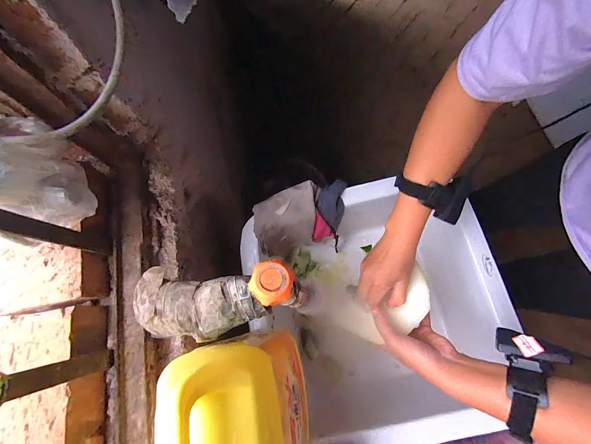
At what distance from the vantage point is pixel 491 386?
0.32 meters

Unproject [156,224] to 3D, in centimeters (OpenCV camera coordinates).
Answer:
(-21.1, 0.4, 42.9)

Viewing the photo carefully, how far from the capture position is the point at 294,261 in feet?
2.33

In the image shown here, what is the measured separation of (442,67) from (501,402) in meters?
1.63

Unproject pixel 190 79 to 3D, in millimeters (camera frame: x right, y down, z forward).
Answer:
(-509, -691, 1355)

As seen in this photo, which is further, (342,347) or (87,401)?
(342,347)

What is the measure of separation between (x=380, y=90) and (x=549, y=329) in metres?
1.31

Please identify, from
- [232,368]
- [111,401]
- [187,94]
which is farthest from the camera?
[187,94]

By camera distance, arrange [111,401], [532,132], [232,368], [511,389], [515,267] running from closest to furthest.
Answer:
1. [232,368]
2. [511,389]
3. [111,401]
4. [532,132]
5. [515,267]

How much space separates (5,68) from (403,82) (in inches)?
63.02

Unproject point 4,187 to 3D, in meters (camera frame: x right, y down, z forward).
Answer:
(-0.260, -0.031, 0.255)

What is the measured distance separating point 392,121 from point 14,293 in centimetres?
158.9

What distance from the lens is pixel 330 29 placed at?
1.50 m

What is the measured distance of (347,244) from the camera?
2.345ft

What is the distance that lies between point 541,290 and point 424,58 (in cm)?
133.9

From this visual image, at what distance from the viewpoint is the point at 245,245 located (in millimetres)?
567

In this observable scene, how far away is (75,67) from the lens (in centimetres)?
30.3

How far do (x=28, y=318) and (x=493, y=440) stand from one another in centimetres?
69.1

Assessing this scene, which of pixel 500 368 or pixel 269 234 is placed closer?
pixel 500 368

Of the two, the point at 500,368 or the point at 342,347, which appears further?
the point at 342,347

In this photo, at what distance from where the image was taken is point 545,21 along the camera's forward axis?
21.6cm

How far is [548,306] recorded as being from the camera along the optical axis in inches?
23.60

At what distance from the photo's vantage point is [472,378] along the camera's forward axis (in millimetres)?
329
